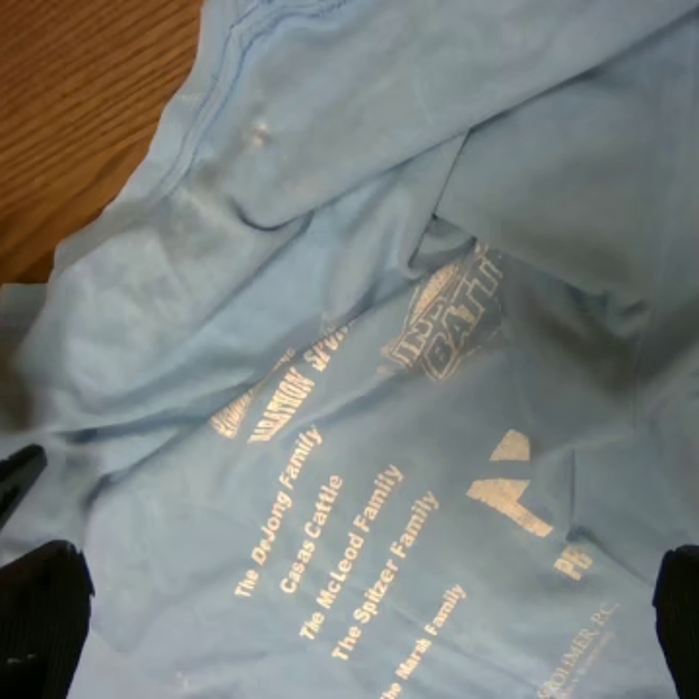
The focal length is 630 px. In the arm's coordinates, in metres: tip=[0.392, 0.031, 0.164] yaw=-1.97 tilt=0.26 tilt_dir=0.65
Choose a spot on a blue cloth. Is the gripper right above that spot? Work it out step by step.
Blue cloth: pixel (422, 366)
Going straight down, the gripper lands at: (467, 310)
Error right in the picture: about -0.018 m
Error up in the picture: about -0.025 m
Picture right, in the arm's axes = (cos(yaw), sin(yaw)) = (cos(-1.97), sin(-1.97)) = (-0.389, -0.921)
Picture up, in the arm's axes = (-sin(yaw), cos(yaw)) = (0.921, -0.389)
Move = error right * picture right + error up * picture up = -0.018 * (-0.389, -0.921) + (-0.025) * (0.921, -0.389) = (-0.016, 0.026) m
Target = tip + move = (0.392, 0.031) + (-0.016, 0.026) = (0.376, 0.057) m
Length of the move = sqrt((-0.016)^2 + 0.026^2) = 0.031 m
Lined up (within 0.02 m)? 0.031 >= 0.02, so no
